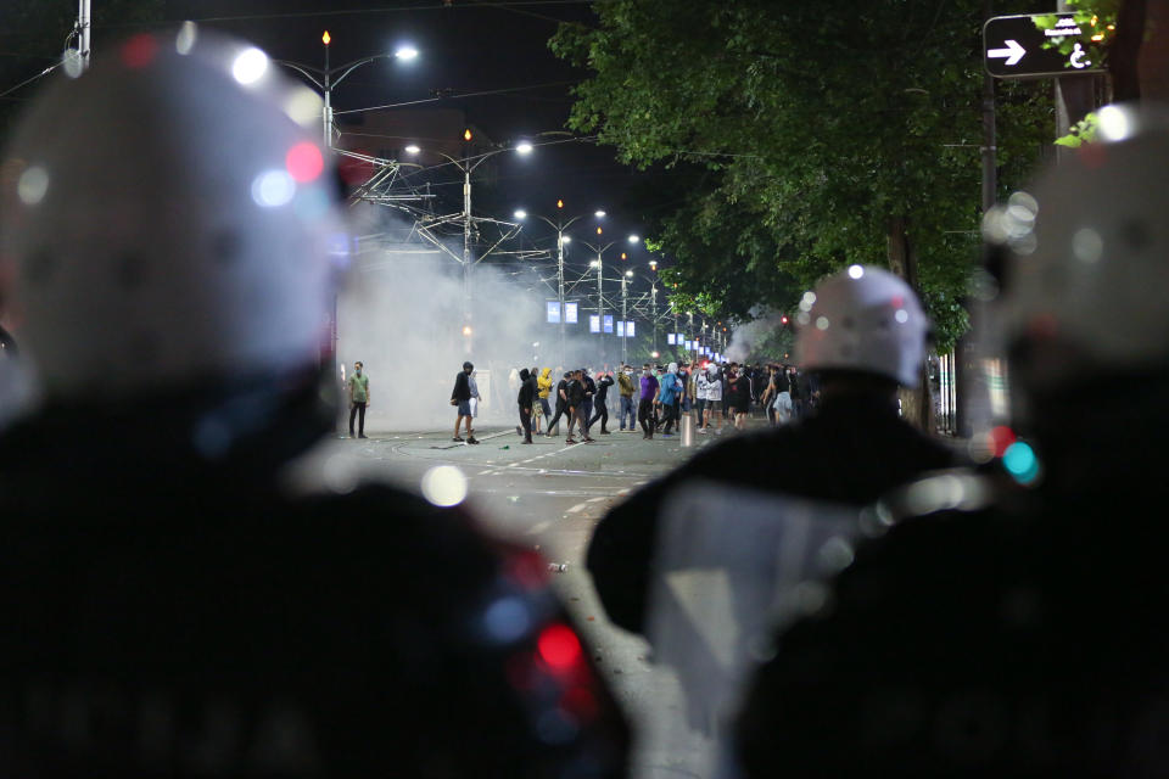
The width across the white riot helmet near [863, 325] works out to 0.28 metres.
